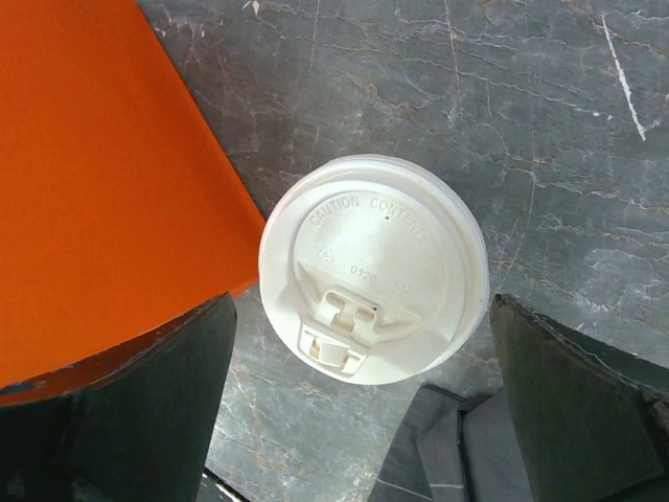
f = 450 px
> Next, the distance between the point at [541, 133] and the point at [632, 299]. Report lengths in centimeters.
The distance separating the point at [541, 133] and the point at [632, 299] is roughly 10.7 centimeters.
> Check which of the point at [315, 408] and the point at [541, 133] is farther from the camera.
Between the point at [315, 408] and the point at [541, 133], the more distant from the lens is the point at [315, 408].
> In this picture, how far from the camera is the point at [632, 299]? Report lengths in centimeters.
The camera is separated from the point at [632, 299] by 24.1 centimeters.
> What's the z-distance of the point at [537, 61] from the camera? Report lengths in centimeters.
The distance from the camera to the point at [537, 61] comes out to 23.7 centimeters.
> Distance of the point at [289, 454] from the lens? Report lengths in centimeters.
The distance from the camera to the point at [289, 454] is 34.5 centimeters.
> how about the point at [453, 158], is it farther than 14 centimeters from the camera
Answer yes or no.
yes
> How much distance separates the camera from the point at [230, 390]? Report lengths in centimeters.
In this image, the depth of the point at [230, 390] is roughly 35.4 centimeters.
